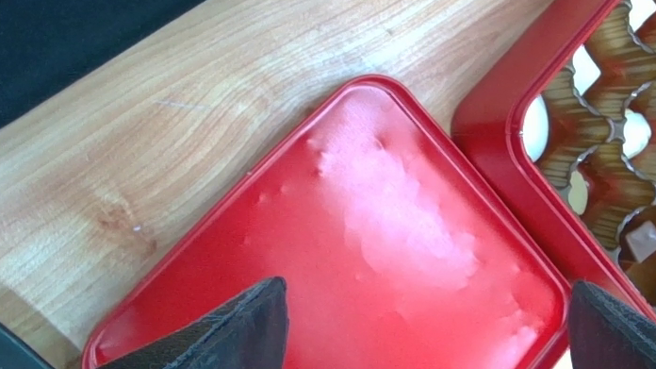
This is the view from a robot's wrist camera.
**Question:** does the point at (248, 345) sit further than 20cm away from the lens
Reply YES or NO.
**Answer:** NO

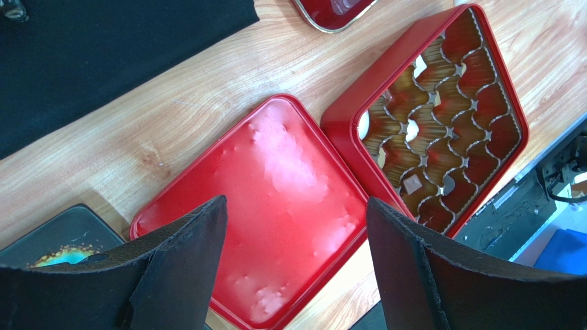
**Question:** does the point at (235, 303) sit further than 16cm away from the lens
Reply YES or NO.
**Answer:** YES

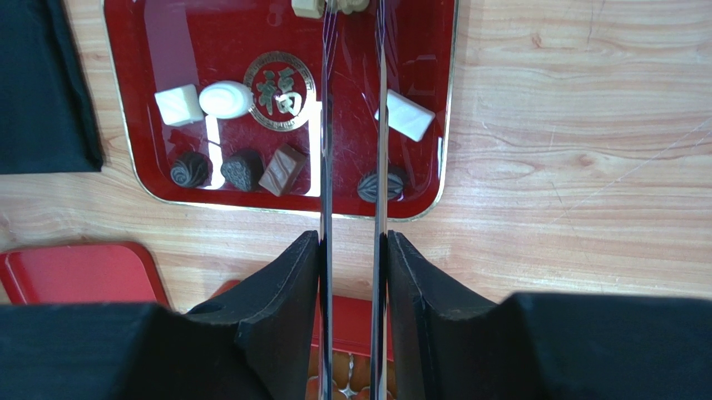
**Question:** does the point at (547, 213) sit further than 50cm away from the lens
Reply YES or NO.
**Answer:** NO

